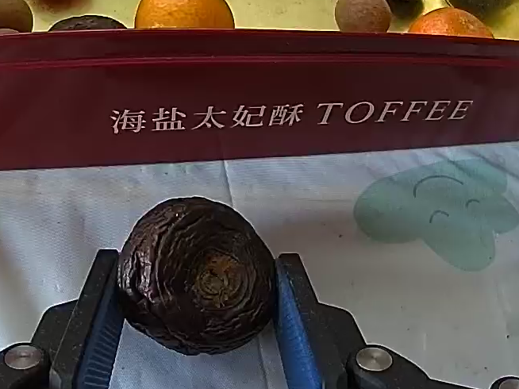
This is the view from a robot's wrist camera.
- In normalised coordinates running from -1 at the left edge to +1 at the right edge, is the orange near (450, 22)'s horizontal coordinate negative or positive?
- Positive.
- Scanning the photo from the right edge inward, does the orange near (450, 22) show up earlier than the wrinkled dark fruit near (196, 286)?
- Yes.
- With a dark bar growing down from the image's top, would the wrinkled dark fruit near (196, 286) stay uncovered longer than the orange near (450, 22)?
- Yes.
